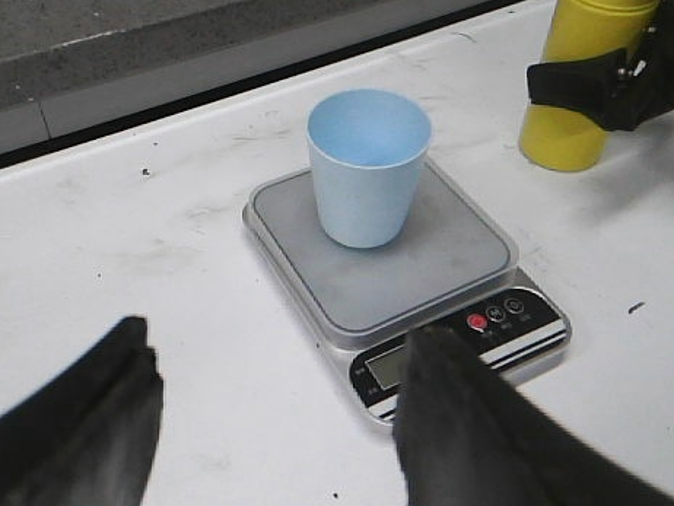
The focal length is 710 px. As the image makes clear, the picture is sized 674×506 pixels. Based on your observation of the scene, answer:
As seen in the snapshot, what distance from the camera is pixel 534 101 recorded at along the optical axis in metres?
0.522

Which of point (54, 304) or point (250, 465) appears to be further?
point (54, 304)

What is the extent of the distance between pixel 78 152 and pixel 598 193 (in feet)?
1.363

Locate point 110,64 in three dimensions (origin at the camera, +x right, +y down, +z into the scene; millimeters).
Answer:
(-178, -148, 546)

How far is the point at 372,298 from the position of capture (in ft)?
1.447

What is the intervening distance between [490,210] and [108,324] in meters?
0.289

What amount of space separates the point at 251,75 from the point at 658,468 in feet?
1.435

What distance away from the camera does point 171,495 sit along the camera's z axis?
39.3 centimetres

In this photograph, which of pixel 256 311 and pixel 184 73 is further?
pixel 184 73

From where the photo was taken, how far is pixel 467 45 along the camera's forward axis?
69.7 cm

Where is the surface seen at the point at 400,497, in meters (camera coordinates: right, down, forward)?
(0.033, 0.131, 0.398)

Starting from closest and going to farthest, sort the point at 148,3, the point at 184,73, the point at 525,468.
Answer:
1. the point at 525,468
2. the point at 148,3
3. the point at 184,73

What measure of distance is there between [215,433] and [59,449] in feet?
1.158

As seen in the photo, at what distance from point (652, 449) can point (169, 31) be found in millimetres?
439

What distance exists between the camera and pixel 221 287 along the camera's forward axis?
19.21 inches

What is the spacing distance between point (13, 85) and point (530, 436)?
0.525 meters

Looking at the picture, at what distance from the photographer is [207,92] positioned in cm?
62.6

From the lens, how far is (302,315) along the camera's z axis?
0.472 metres

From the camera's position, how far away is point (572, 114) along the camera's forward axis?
0.537 metres

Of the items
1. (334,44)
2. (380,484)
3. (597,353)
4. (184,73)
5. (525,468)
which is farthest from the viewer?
(334,44)

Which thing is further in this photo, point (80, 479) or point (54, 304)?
point (54, 304)

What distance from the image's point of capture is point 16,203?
0.534 meters

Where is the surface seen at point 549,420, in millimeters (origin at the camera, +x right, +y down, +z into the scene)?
(25, 20, 90)
